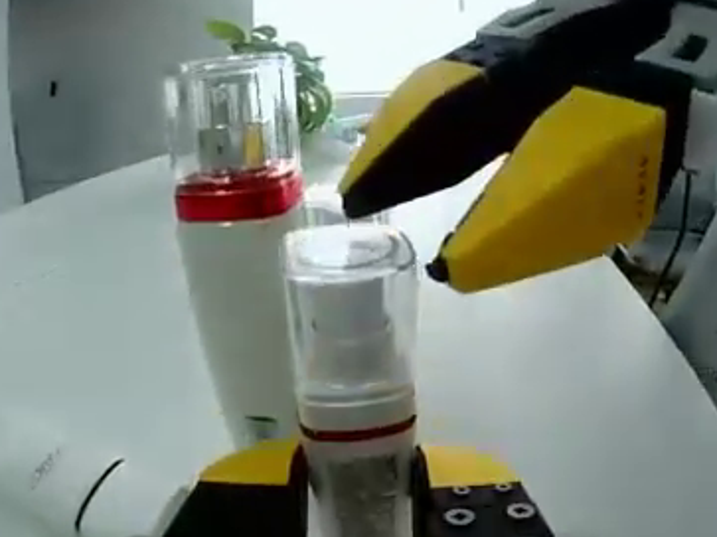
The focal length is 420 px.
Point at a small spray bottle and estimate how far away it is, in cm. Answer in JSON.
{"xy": [352, 385], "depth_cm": 8.4}
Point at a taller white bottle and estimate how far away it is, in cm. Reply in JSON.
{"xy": [236, 257], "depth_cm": 12.0}
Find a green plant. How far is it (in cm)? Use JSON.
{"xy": [315, 97], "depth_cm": 91.6}
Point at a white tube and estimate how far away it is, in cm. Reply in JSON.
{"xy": [44, 470], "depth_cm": 12.2}
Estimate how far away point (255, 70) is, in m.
0.11
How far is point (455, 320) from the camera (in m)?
0.28
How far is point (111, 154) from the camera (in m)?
2.51
